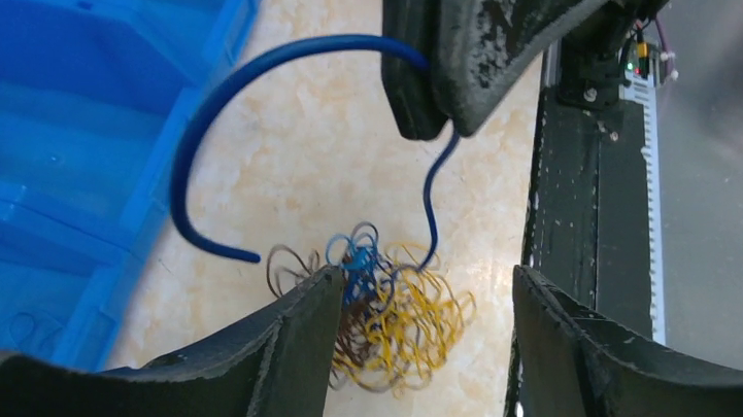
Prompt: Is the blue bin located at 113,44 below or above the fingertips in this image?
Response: Above.

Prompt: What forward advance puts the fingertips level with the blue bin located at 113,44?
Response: About 22.4 cm.

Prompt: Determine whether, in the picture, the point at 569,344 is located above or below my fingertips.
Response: Below.

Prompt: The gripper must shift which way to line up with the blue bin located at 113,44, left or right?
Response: Left.

